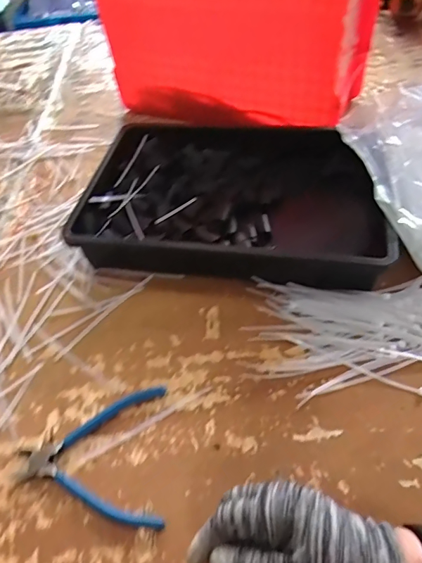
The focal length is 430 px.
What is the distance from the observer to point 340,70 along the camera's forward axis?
603 millimetres

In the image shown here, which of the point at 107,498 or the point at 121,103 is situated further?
the point at 121,103

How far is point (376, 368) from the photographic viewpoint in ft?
1.368

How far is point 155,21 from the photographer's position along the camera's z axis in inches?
25.07

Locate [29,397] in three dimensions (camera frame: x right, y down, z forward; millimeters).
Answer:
(-186, 118, 440)

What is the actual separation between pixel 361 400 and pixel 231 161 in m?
0.365

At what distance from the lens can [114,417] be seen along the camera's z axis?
417 mm

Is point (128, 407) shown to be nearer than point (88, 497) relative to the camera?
No

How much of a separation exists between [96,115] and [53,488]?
626 millimetres

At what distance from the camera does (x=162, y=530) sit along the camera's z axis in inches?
13.88

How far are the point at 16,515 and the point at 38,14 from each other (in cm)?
259.9

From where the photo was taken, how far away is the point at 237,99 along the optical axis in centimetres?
67.7

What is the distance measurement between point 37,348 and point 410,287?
0.414 metres

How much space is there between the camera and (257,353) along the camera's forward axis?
17.63 inches

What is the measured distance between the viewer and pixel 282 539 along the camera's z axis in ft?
0.923

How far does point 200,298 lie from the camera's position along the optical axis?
498mm

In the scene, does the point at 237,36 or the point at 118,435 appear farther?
the point at 237,36

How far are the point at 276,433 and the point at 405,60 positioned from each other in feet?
2.356

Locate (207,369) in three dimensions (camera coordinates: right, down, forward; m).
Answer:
(-0.004, 0.090, 0.441)

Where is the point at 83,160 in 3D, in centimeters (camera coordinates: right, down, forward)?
(-20.6, -19.6, 69.5)

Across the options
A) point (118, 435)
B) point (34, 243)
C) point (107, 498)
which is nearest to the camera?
point (107, 498)

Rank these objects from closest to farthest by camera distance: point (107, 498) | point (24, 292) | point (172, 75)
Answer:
point (107, 498) → point (24, 292) → point (172, 75)

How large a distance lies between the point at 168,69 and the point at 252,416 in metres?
0.553
